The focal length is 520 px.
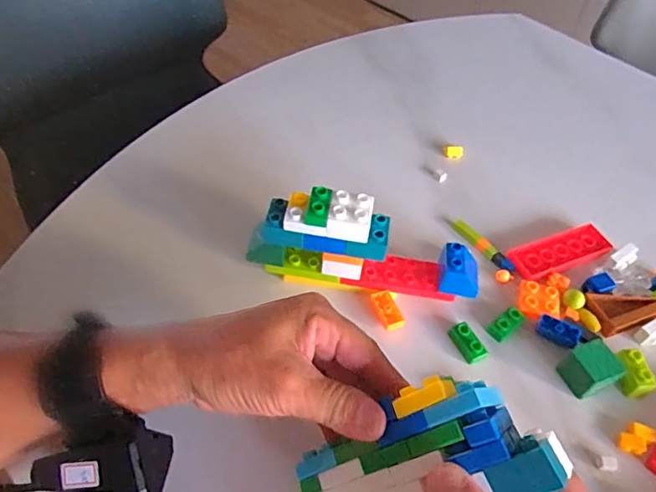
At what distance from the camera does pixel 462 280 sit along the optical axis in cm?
40.9

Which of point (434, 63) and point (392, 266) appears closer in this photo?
point (392, 266)

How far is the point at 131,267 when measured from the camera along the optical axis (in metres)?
0.457

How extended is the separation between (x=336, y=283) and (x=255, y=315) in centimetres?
13.7

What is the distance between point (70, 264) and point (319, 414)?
0.283 meters

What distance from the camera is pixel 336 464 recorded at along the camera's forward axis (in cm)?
29.5

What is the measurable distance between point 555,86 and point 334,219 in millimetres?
459

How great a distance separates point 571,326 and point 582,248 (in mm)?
93

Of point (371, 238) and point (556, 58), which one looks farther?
point (556, 58)

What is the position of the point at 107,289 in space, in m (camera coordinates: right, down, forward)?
(-0.191, 0.038, 0.448)

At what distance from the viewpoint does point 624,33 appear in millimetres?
1022

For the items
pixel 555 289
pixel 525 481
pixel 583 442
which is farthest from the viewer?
pixel 555 289

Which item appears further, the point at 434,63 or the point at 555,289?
the point at 434,63

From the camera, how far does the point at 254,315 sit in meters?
0.302

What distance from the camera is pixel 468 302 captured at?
0.441m

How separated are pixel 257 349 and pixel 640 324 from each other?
32.4cm

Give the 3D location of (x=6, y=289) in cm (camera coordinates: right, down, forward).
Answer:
(-26.6, 3.6, 42.6)

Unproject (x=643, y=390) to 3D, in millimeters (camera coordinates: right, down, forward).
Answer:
(235, 108, 385)

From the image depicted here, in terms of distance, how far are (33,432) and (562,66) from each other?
2.323 feet

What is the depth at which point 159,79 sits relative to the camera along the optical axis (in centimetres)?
52.8

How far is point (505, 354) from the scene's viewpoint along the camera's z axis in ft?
1.345

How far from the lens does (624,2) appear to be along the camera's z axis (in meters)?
1.001

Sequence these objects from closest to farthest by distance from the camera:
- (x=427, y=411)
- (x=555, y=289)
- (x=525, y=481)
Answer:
(x=525, y=481)
(x=427, y=411)
(x=555, y=289)
